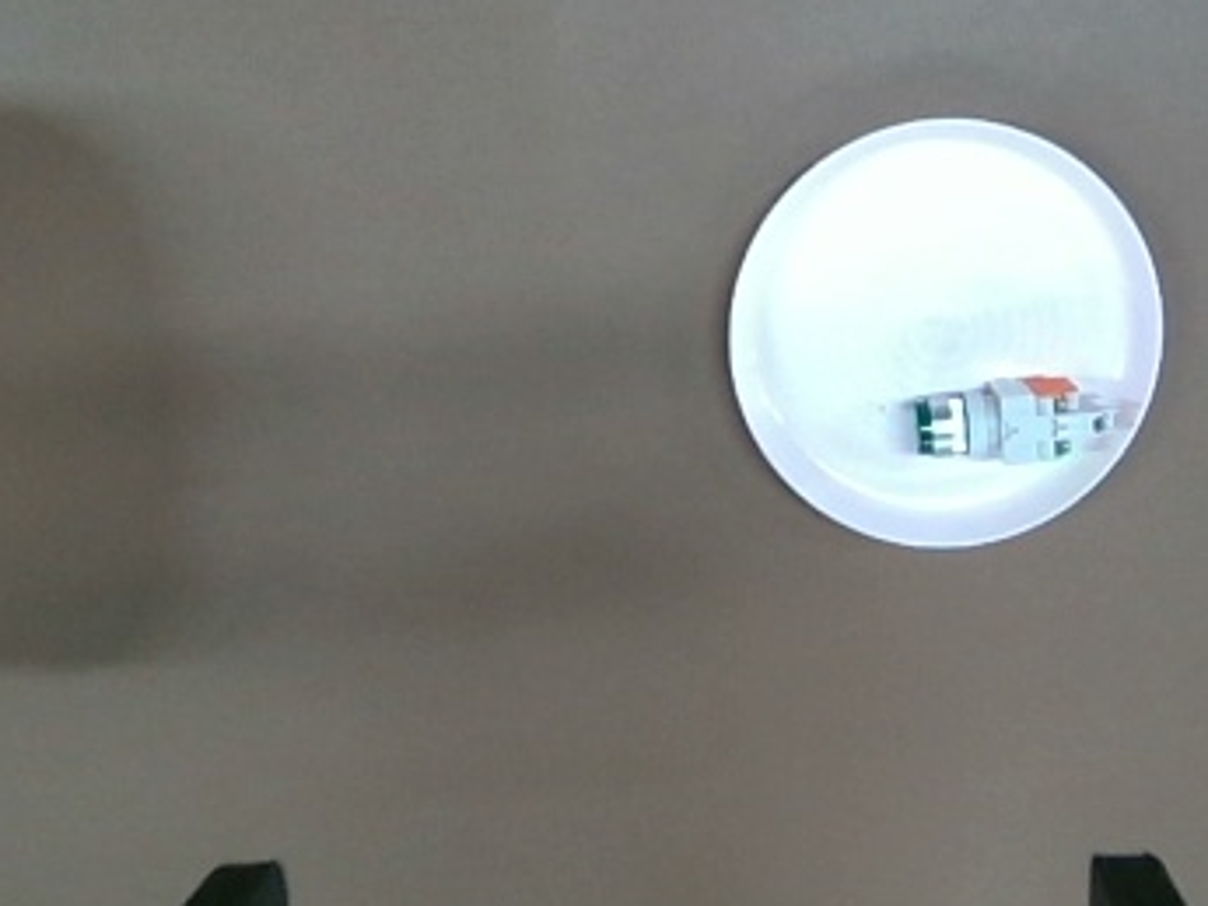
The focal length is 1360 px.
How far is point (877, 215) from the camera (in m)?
0.581
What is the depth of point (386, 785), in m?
0.633
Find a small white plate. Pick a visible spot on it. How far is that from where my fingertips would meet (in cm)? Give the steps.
Where the fingertips would meet: at (692, 883), depth ≈ 16.4 cm
Small white plate: at (950, 253), depth ≈ 58.5 cm
Ahead = object depth - fingertip depth = 58.5 - 16.4 = 42.1 cm
Right of the fingertips ≈ 8.3 cm
Down from the fingertips ≈ -11.9 cm
Straight-line distance = √(ahead² + right² + down²) = √(42.1² + 8.3² + (-11.9)²) = 44.5 cm
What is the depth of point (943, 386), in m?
0.596
